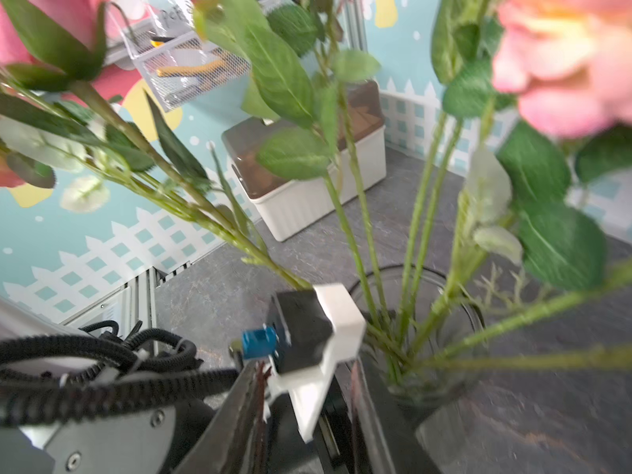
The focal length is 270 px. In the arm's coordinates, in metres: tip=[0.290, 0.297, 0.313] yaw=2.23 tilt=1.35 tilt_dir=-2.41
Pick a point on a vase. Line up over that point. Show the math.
Vase: pixel (450, 418)
Spot straight below the gripper: below the picture
Gap right in the picture ≈ 0.090 m
Gap up in the picture ≈ 0.069 m
Picture right, in the arm's axes = (cos(yaw), sin(yaw)) = (cos(2.23), sin(2.23)) = (-0.612, 0.790)
Picture up, in the arm's axes = (-sin(yaw), cos(yaw)) = (-0.790, -0.612)
Move = gap right · picture right + gap up · picture up = 0.090 · (-0.612, 0.790) + 0.069 · (-0.790, -0.612) = (-0.110, 0.029) m
New position = tip + move = (0.290, 0.297) + (-0.110, 0.029) = (0.180, 0.326) m
Distance to move = √((-0.110)² + 0.029²) = 0.114 m
Lined up to begin with (within 0.02 m)? 0.114 ≥ 0.02, so no
